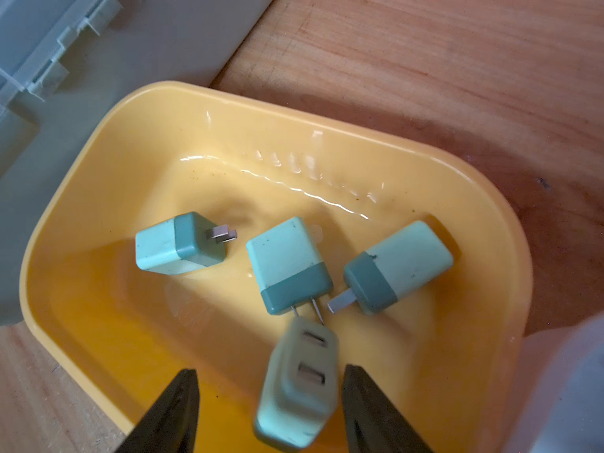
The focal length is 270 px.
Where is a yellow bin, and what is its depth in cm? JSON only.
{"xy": [63, 229], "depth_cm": 17.9}
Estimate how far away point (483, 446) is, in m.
0.084
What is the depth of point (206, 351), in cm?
18.4
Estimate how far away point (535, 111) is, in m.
0.169
